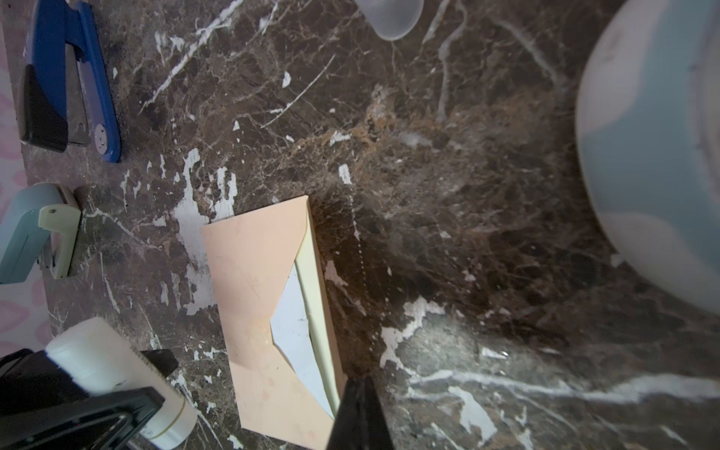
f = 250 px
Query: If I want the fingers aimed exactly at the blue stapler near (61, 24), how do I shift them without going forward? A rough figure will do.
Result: 11 in left; 6 in up
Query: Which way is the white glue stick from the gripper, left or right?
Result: Left
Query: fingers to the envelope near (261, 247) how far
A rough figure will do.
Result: ~4 in
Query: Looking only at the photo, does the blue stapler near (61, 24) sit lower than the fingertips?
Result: No
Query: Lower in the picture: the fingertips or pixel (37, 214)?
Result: The fingertips
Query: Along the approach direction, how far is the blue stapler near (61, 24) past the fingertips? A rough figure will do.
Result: ~9 in
